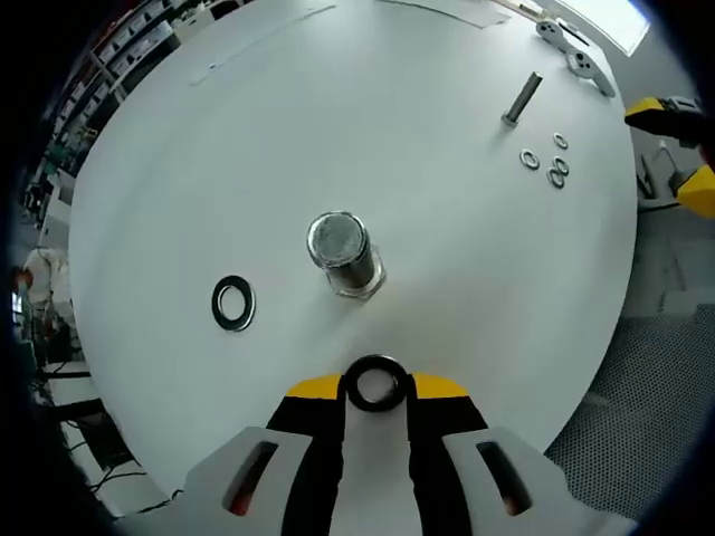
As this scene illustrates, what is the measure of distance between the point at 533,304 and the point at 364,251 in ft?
0.414

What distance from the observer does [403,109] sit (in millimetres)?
154

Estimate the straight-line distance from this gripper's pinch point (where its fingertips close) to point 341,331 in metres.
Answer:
0.024

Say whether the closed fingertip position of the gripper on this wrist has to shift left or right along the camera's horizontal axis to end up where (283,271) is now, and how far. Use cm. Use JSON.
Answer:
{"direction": "left", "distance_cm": 5.2}

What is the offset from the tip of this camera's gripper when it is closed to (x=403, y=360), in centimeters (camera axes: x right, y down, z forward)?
(2.0, 0.0, 0.3)

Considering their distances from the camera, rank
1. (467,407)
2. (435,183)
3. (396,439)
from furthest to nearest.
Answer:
(435,183), (396,439), (467,407)

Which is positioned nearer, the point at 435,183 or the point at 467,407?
the point at 467,407

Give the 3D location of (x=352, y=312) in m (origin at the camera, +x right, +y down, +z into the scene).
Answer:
(-0.011, 0.023, 0.132)

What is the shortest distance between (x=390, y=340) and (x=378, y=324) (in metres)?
0.011

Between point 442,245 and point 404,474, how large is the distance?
155 millimetres

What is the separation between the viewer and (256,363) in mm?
129

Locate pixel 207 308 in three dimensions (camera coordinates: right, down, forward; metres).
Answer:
(-0.116, 0.026, 0.135)

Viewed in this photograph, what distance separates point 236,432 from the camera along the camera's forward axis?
121mm

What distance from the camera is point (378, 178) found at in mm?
145

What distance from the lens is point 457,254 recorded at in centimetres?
13.6

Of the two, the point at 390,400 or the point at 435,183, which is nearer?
the point at 390,400

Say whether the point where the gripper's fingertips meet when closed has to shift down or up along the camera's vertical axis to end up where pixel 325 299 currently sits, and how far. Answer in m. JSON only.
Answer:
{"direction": "up", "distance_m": 0.034}

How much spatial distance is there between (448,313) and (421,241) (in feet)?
0.147

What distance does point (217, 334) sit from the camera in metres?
0.132

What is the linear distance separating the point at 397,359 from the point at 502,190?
0.132 metres

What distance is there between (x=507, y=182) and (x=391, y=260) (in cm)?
10.5

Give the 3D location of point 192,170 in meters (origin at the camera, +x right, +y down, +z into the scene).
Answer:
(-0.164, -0.092, 0.154)

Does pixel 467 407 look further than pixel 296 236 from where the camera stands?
No

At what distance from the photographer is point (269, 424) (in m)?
0.062

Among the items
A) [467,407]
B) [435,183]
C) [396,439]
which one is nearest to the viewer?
[467,407]

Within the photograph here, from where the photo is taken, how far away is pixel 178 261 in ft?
0.462

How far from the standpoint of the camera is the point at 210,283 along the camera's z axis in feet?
0.451
